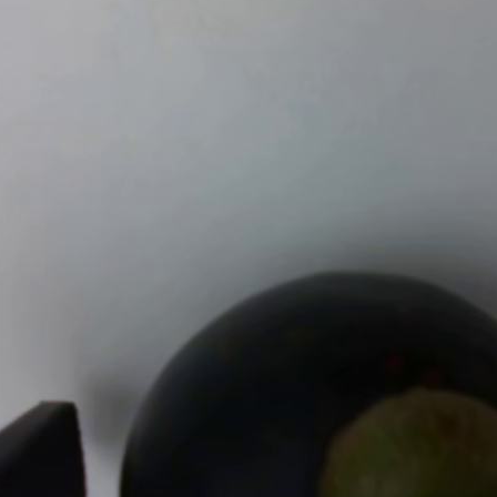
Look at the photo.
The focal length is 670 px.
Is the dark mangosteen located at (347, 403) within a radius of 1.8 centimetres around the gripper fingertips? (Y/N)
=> N
